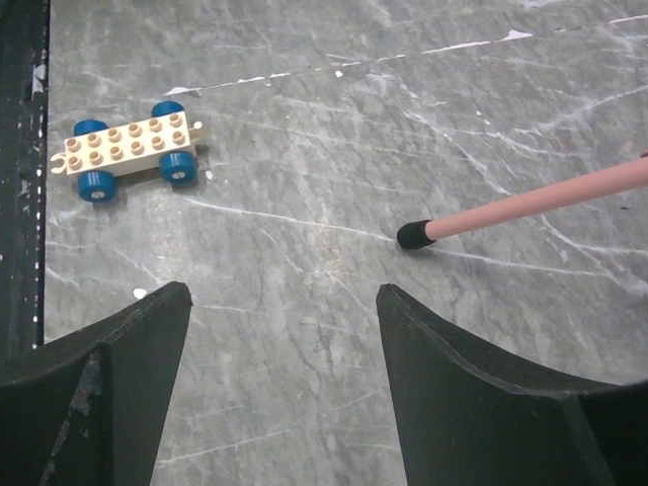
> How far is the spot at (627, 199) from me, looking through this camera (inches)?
13.8 in
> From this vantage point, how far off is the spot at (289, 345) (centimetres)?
30.9 cm
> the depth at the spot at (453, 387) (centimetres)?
8.0 cm
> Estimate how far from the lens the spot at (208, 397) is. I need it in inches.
11.7 in
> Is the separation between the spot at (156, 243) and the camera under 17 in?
yes
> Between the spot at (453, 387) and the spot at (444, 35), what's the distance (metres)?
0.388 m
